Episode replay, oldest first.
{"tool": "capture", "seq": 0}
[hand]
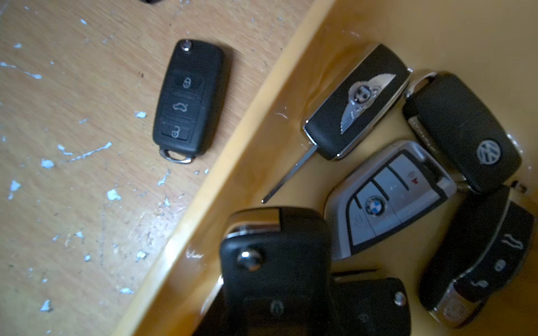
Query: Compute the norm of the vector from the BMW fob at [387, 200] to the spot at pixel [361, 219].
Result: 1.7 cm
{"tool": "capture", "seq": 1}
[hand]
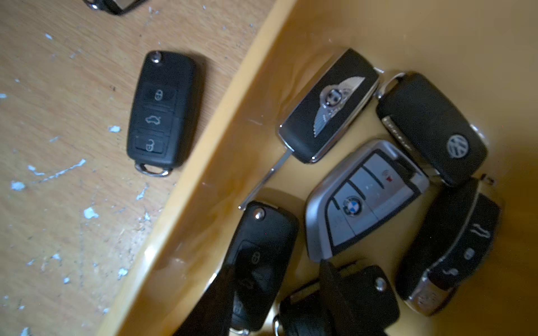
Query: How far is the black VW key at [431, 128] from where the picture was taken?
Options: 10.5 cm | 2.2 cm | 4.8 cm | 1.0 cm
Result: 10.5 cm
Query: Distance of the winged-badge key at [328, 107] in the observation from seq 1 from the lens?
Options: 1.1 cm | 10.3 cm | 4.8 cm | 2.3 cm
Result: 10.3 cm
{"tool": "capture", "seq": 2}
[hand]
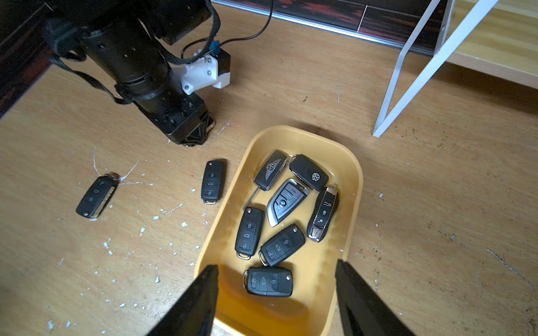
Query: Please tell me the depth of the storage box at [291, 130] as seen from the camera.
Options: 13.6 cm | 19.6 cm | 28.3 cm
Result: 28.3 cm
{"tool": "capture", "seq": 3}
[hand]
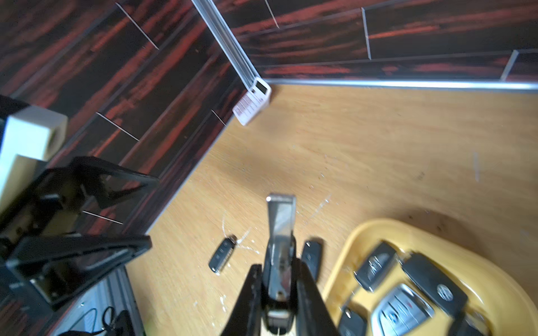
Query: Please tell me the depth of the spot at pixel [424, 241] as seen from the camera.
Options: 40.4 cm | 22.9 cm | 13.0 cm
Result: 22.9 cm
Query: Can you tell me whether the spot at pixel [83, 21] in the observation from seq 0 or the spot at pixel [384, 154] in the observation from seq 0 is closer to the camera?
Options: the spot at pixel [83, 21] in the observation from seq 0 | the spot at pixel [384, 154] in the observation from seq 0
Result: the spot at pixel [384, 154] in the observation from seq 0
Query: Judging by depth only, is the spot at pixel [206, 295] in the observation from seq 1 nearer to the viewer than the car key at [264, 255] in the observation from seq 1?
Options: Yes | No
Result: Yes
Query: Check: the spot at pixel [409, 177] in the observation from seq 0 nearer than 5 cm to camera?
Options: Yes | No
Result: No
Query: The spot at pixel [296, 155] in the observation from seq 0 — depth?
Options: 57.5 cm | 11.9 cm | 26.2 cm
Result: 11.9 cm
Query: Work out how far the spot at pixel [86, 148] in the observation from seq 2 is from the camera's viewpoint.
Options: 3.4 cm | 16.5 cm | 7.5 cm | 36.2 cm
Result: 36.2 cm
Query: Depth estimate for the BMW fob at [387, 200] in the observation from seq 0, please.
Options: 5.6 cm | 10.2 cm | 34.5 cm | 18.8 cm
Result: 10.2 cm
